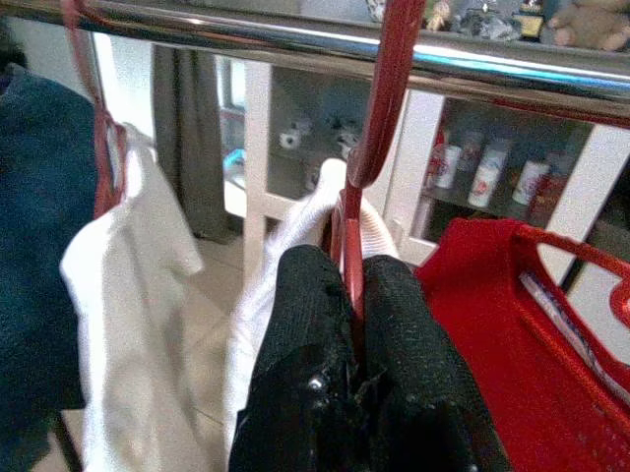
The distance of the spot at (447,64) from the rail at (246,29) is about 9 centimeters.
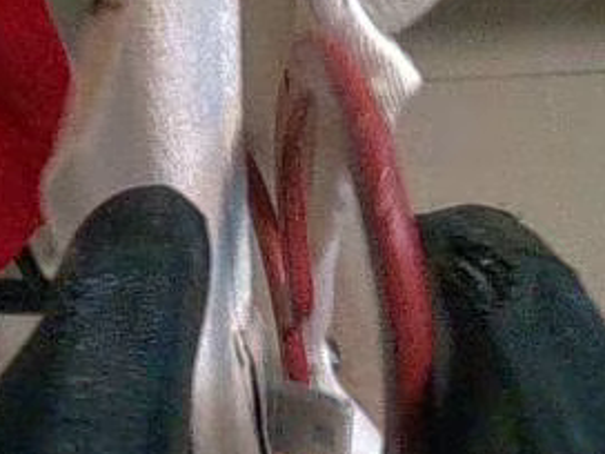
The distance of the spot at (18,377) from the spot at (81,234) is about 2 centimeters.
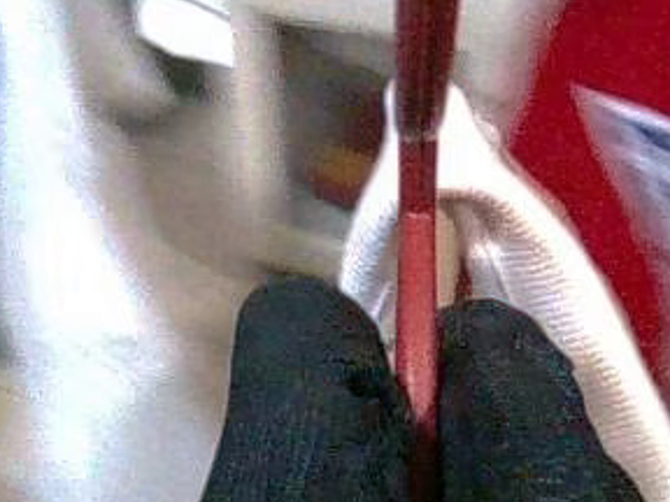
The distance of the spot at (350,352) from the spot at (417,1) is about 3 centimeters.
